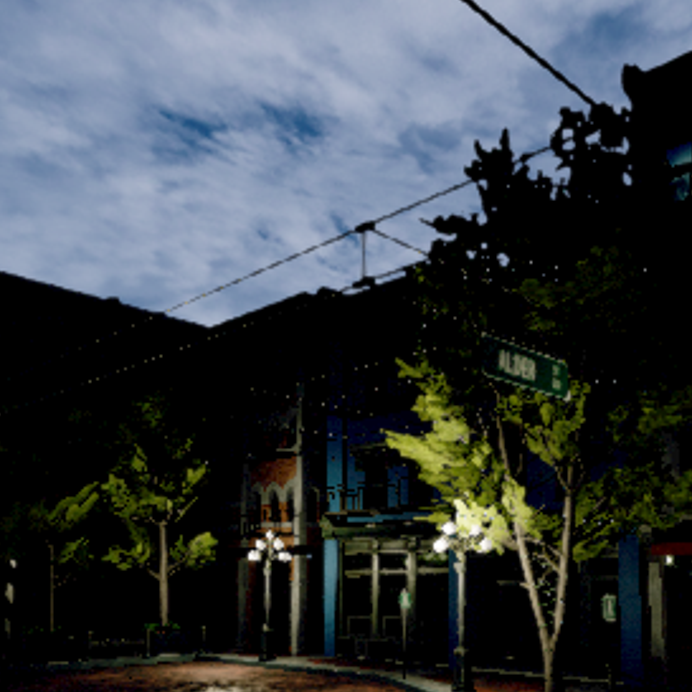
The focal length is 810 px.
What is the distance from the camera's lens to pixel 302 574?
84.4 ft

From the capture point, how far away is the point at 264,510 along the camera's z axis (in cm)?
2563

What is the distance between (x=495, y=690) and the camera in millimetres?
15830

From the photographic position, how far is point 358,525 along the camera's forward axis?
76.9 ft

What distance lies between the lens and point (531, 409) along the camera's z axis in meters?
15.1

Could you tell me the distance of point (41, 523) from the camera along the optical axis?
22109 millimetres

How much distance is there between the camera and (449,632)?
20.2 m

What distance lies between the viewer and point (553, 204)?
1620cm

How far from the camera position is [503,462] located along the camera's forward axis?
15.6 meters
